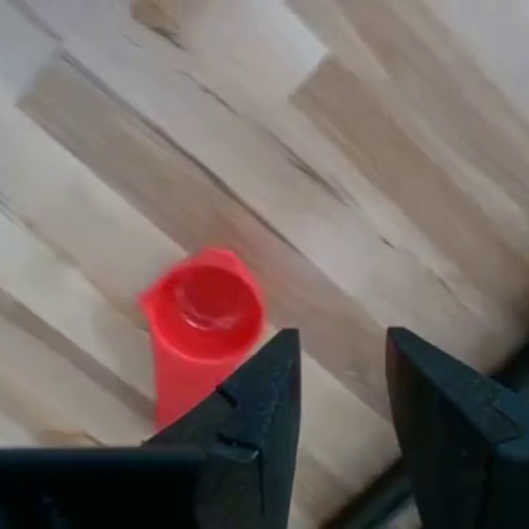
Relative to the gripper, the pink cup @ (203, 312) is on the left.
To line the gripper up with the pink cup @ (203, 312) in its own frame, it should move 0.067 m left and 0.062 m down.
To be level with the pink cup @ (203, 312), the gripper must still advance 0.143 m.
